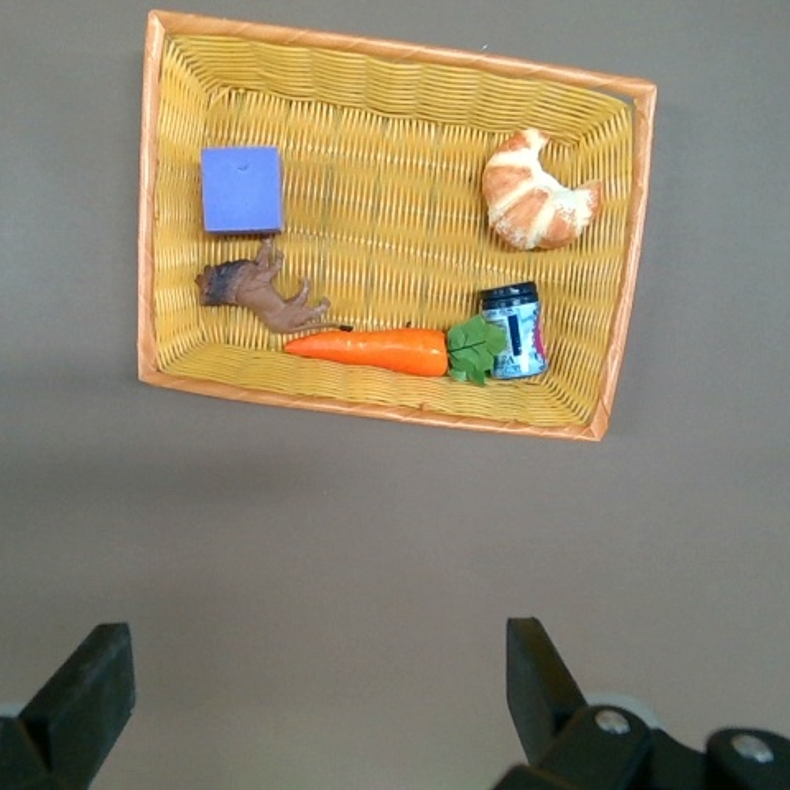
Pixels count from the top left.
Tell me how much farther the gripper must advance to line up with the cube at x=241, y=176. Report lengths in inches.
Approximately 14.0 in.
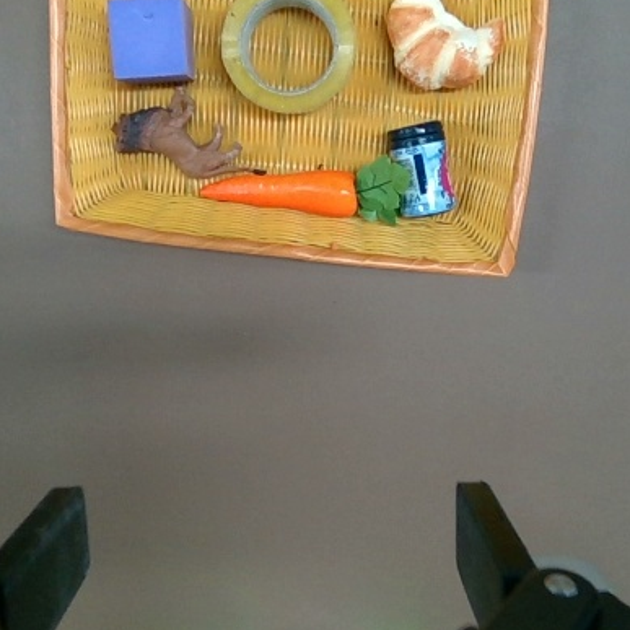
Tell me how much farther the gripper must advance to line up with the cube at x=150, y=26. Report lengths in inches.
Approximately 14.5 in.
